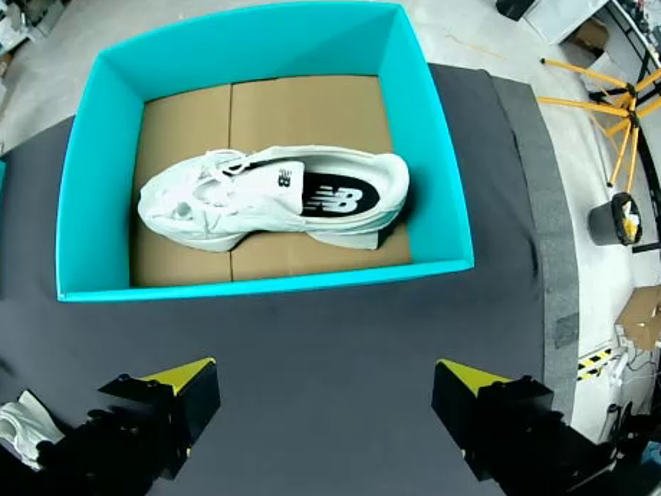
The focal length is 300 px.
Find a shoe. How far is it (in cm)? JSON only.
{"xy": [334, 194], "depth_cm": 30.4}
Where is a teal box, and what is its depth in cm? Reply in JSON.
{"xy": [312, 38], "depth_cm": 29.6}
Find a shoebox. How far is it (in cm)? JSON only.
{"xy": [325, 72], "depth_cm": 36.8}
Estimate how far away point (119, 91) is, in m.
0.287
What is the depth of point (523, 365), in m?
0.348
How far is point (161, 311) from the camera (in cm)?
33.3
